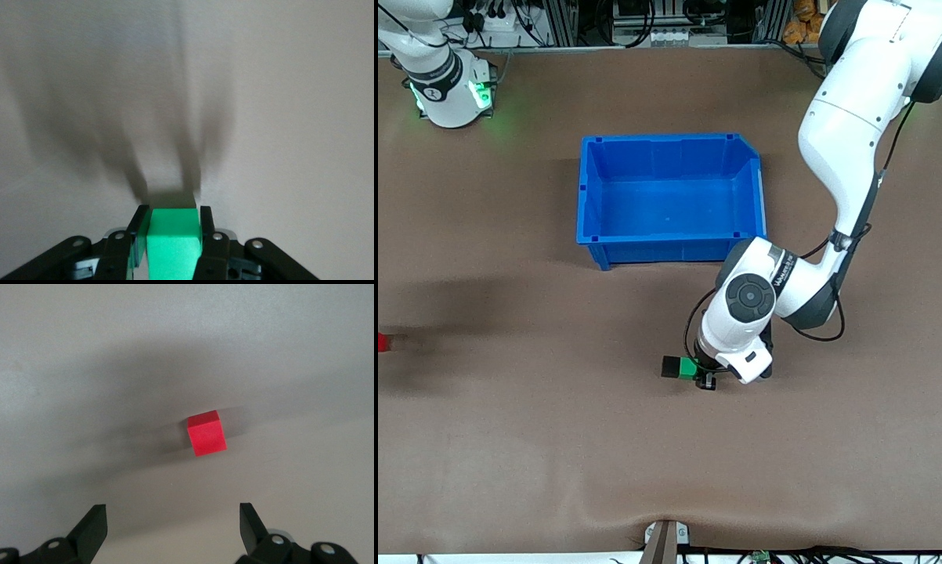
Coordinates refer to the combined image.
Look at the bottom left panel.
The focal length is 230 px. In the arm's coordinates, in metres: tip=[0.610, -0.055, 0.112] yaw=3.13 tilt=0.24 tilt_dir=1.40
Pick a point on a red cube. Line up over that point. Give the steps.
Red cube: pixel (207, 433)
Going straight down, the gripper lands at: (182, 439)
Offset right in the picture ≈ 0.029 m
Offset up in the picture ≈ 0.022 m
Picture right, in the arm's axes = (cos(yaw), sin(yaw)) = (cos(3.13), sin(3.13)) = (-1.000, 0.012)
Picture up, in the arm's axes = (-sin(yaw), cos(yaw)) = (-0.012, -1.000)
Move = offset right · picture right + offset up · picture up = 0.029 · (-1.000, 0.012) + 0.022 · (-0.012, -1.000) = (-0.029, -0.022) m
Goal = tip + move = (0.610, -0.055) + (-0.029, -0.022) = (0.581, -0.077) m
Distance to move = √((-0.029)² + (-0.022)²) = 0.036 m
Lined up before moving (within 0.02 m)? 0.036 ≥ 0.02, so no
